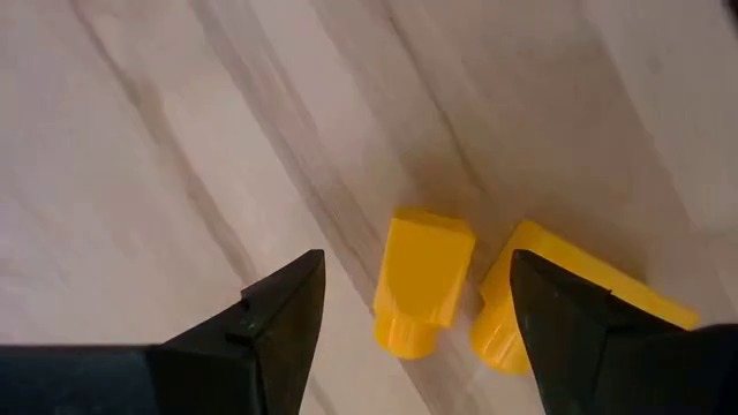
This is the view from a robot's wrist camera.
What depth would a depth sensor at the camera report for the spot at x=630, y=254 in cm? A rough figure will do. The spot at x=630, y=254 sits about 15cm away.
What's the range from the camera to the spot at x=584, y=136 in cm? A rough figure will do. I'd estimate 15cm.
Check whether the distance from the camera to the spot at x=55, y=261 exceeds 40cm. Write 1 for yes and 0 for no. 0
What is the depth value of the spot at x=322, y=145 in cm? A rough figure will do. It's 16cm away.
